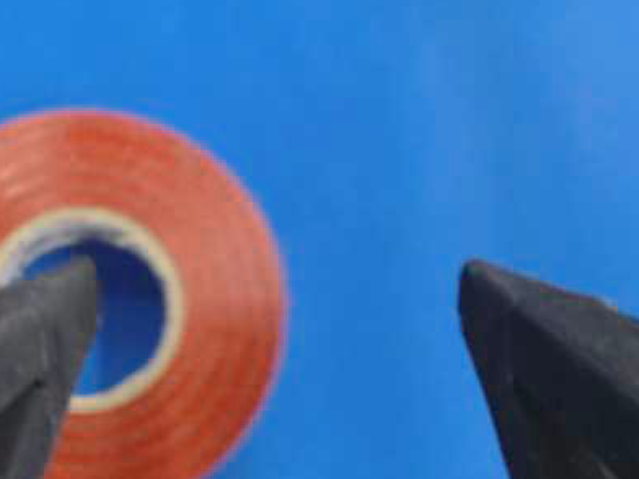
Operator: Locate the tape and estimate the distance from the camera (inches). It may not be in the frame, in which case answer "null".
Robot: (199, 354), 7.8 inches
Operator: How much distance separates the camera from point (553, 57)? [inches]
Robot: 9.5 inches
